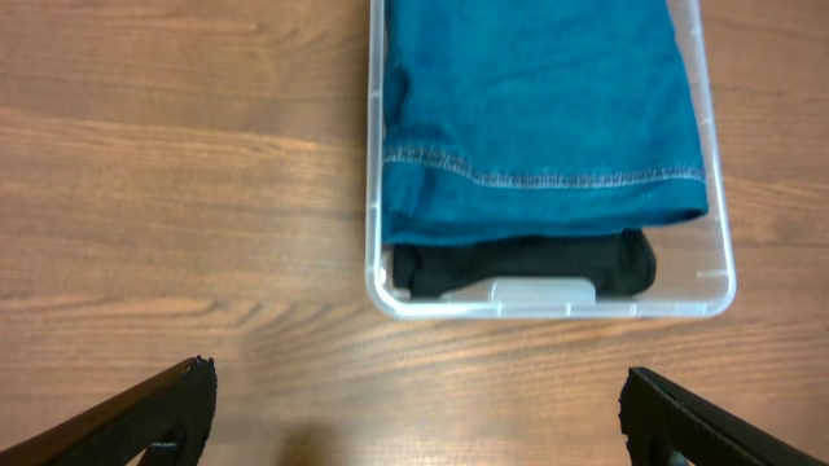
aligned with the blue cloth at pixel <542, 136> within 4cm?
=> Nope.
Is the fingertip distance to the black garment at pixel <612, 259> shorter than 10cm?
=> Nope.
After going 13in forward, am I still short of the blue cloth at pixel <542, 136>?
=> Nope.
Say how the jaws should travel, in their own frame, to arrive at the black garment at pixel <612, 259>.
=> 17.0cm to the right, 10.8cm down and 24.7cm forward.
